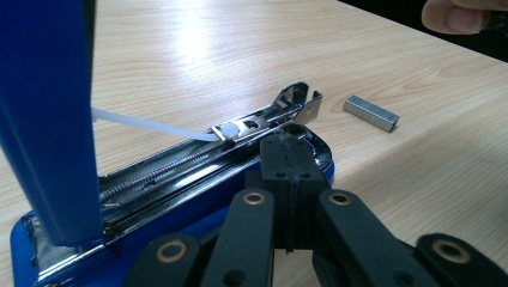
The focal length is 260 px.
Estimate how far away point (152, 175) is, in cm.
9.3
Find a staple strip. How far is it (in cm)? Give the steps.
Location: (361, 108)
Edges: (346, 100), (394, 124)
Apparent size = √((394 - 346)² + (124 - 100)²) = 54 px
True size ≈ 3.5 cm
Distance = focal length · true size / apparent size = 260 · 3.5 / 54 = 16.9 cm
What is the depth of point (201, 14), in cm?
33.1
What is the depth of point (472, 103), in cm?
21.3
